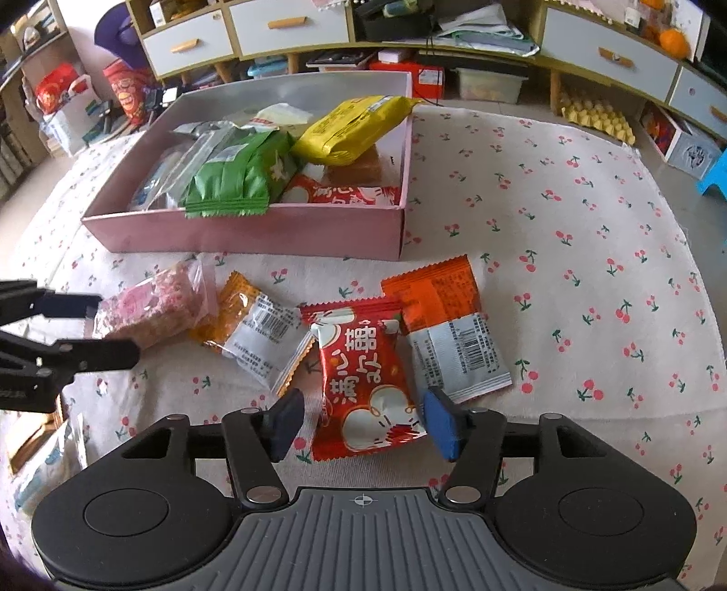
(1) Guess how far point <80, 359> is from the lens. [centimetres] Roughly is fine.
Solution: 12 centimetres
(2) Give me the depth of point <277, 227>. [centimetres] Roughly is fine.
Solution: 19 centimetres
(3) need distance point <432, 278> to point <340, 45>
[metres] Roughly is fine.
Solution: 0.96 metres
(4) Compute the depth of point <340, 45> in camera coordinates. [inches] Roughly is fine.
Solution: 30 inches
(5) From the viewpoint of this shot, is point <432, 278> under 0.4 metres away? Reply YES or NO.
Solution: YES
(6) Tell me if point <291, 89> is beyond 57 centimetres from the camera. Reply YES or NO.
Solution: NO
